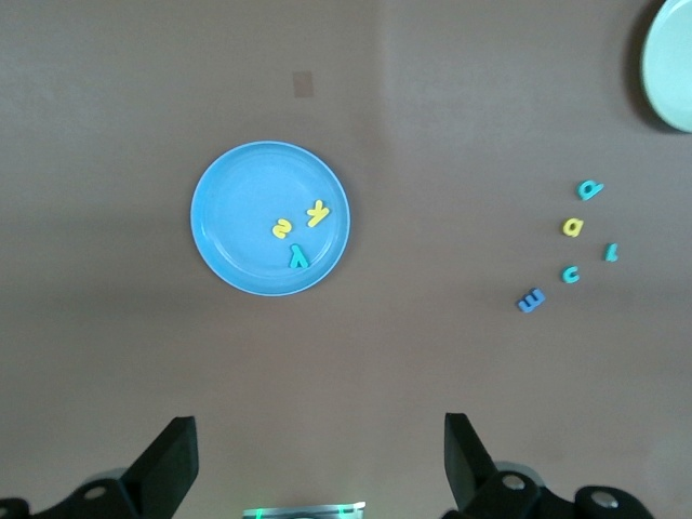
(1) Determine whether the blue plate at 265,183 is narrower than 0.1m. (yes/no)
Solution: No.
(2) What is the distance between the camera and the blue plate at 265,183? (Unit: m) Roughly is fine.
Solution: 0.54
